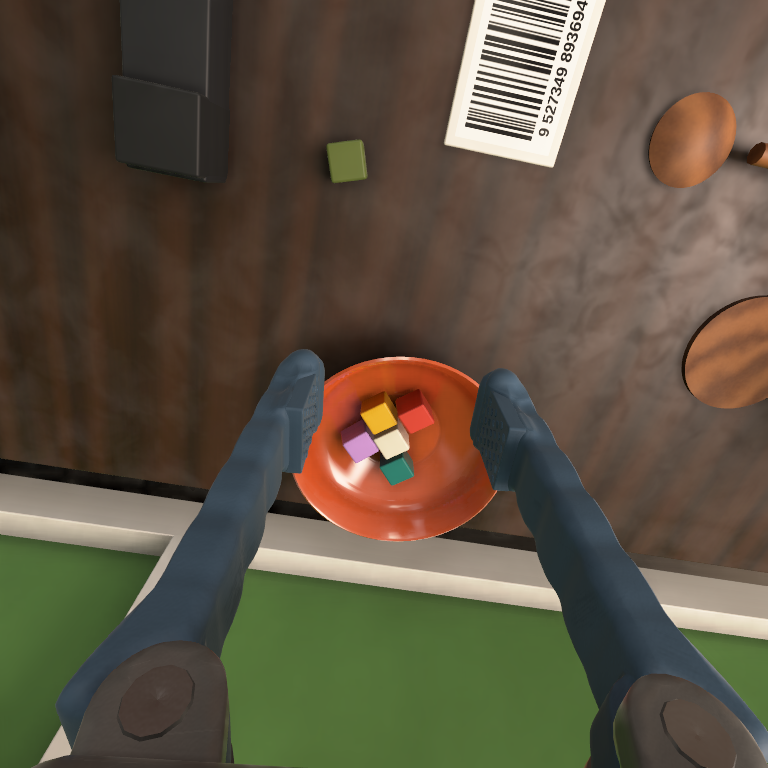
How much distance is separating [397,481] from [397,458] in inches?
0.93

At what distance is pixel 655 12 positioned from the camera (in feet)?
0.913

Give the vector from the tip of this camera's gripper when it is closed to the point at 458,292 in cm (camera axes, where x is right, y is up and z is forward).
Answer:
(5.3, 7.9, 17.8)

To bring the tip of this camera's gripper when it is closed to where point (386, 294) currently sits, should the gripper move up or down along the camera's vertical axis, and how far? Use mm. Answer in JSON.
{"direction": "up", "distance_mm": 78}

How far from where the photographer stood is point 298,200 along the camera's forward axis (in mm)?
326

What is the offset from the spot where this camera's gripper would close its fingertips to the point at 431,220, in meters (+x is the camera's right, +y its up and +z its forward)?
(0.029, 0.128, 0.155)

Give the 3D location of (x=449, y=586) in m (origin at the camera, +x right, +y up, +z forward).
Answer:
(0.080, -0.246, 0.538)

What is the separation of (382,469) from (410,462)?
28mm

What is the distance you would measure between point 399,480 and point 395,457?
22mm

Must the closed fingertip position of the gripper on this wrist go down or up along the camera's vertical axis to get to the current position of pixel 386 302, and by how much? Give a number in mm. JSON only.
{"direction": "up", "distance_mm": 72}

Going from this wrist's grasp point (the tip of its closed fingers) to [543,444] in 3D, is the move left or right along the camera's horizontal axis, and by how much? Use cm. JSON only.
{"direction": "right", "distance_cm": 4.3}

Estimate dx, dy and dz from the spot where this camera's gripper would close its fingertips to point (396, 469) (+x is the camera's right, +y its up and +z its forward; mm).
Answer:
(5, -70, 214)

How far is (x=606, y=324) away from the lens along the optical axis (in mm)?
365

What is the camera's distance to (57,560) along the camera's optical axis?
49.0 centimetres

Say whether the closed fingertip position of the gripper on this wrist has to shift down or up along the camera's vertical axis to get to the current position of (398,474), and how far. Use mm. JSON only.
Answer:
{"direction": "down", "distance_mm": 74}

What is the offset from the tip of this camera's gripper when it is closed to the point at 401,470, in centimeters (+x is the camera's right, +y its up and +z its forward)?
(0.9, -7.1, 21.4)

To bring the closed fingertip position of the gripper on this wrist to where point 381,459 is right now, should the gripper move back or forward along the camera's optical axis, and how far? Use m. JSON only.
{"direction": "forward", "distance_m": 0.223}

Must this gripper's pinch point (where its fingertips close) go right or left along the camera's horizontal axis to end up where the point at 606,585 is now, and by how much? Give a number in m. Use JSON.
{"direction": "right", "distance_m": 0.039}

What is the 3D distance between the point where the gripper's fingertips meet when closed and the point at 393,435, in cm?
20.3

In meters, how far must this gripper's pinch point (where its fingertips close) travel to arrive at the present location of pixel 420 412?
0.189
